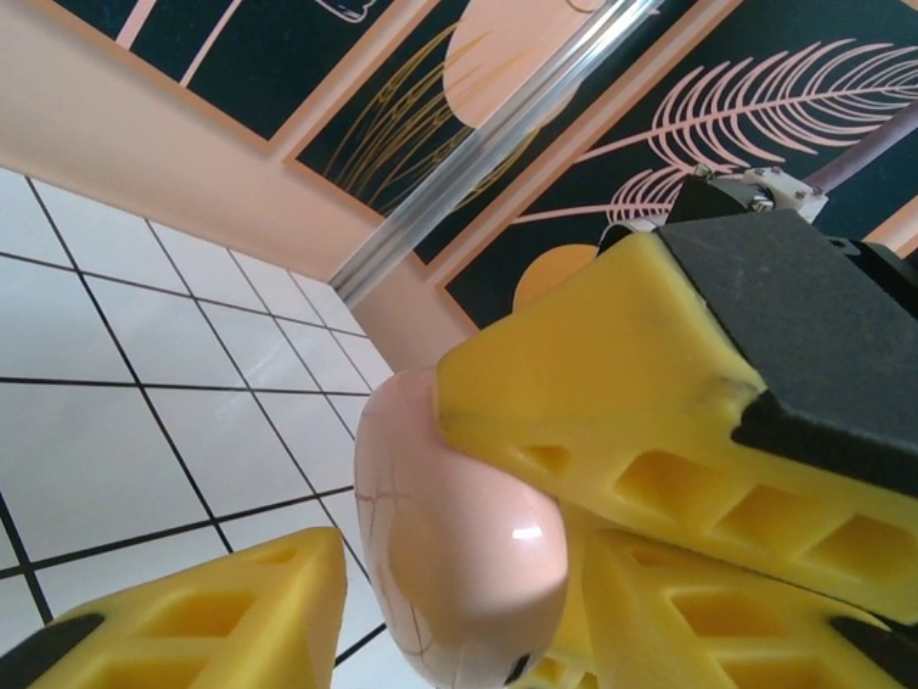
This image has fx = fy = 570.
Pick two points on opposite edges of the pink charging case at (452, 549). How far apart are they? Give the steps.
True size ≈ 4.3 cm
Endpoints: (356, 439), (540, 650)
Size in the image = √((540 − 356)² + (650 − 439)²) = 280 px
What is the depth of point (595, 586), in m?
0.08
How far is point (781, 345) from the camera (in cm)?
6.5
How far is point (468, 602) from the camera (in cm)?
7.0
